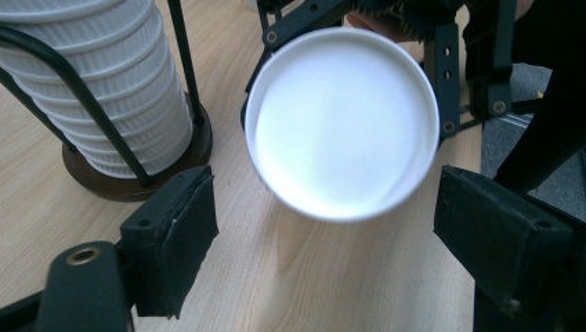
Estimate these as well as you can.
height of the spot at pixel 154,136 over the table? 0.047 m
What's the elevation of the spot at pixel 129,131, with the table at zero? 0.061 m
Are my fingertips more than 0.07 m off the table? Yes
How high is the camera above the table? 0.205 m
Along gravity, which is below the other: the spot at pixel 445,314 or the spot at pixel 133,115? The spot at pixel 445,314
